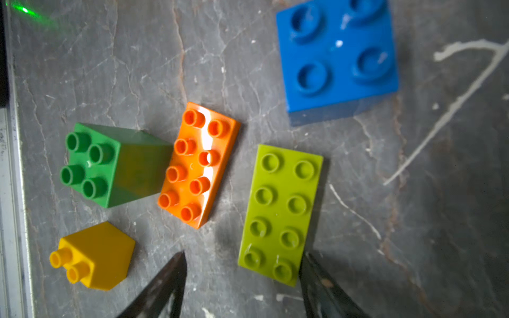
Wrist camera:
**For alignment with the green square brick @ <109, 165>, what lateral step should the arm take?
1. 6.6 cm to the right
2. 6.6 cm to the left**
2.

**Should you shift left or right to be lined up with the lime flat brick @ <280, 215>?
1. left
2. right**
2.

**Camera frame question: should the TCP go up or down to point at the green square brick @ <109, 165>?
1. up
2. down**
1.

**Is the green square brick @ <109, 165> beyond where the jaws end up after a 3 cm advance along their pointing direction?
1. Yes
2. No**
2.

